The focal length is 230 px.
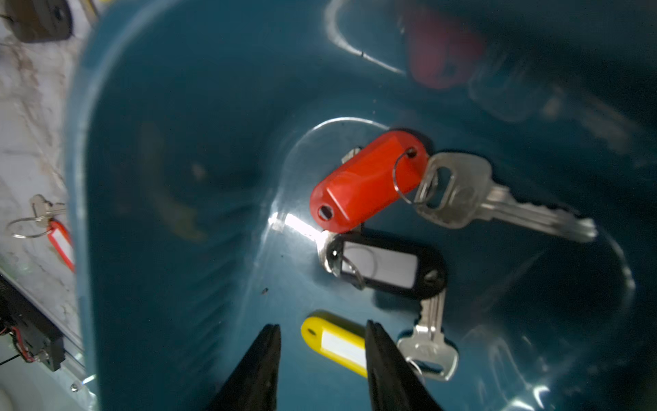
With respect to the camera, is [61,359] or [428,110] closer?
[428,110]

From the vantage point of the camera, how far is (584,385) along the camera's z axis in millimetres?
80

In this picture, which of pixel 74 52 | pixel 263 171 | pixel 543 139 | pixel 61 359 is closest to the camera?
pixel 543 139

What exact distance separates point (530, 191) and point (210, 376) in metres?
0.188

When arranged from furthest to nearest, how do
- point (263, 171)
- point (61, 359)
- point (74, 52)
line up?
point (61, 359) > point (74, 52) > point (263, 171)

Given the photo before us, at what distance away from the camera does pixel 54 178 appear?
170mm

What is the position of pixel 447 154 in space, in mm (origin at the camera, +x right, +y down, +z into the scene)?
(41, -16, 77)

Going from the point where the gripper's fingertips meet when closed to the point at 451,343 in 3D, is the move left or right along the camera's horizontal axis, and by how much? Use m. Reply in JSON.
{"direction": "right", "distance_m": 0.052}

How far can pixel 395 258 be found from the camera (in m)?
0.087

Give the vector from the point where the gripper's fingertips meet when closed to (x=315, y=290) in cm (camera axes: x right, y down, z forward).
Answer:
(-0.5, -1.2, 1.7)

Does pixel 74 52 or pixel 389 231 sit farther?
pixel 74 52

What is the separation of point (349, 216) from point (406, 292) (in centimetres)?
3.5

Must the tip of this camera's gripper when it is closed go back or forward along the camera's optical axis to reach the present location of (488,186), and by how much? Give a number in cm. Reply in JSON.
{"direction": "back", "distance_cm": 2.0}

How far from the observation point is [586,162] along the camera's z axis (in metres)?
0.067

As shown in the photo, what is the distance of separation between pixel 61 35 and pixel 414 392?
222 mm

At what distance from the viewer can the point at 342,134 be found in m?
0.087

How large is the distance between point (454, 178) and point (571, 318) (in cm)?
5.8

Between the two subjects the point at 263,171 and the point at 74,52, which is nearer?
the point at 263,171

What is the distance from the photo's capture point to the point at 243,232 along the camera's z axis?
0.104 m

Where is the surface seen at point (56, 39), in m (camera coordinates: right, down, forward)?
(-0.147, -0.085, 0.127)

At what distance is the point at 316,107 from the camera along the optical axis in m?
0.083

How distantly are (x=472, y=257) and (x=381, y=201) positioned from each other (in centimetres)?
3.7

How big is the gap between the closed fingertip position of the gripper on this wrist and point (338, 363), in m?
0.034

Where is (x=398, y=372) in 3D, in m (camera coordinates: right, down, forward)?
(0.022, 0.045, 0.067)

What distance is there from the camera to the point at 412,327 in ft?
0.325

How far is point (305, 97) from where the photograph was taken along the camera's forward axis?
7.7cm

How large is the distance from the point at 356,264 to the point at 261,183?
0.051 meters
